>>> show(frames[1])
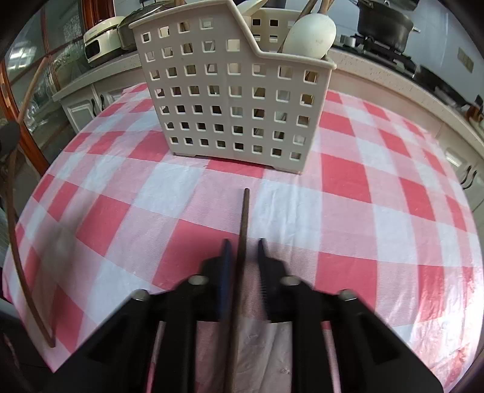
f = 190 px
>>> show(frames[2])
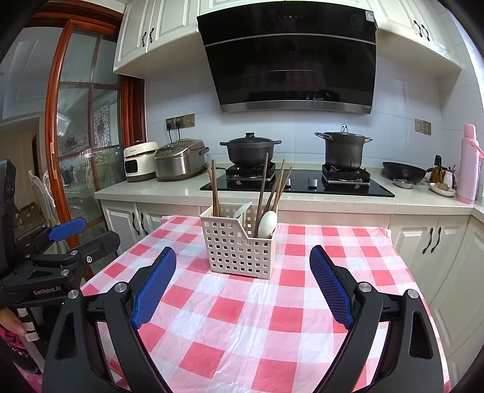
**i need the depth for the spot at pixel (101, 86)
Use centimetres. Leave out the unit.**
90

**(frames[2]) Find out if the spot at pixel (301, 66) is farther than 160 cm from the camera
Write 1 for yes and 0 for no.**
0

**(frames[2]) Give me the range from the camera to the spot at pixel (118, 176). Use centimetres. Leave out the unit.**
136

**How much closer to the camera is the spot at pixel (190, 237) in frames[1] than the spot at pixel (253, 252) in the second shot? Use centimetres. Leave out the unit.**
23

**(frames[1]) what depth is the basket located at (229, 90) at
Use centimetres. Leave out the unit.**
12

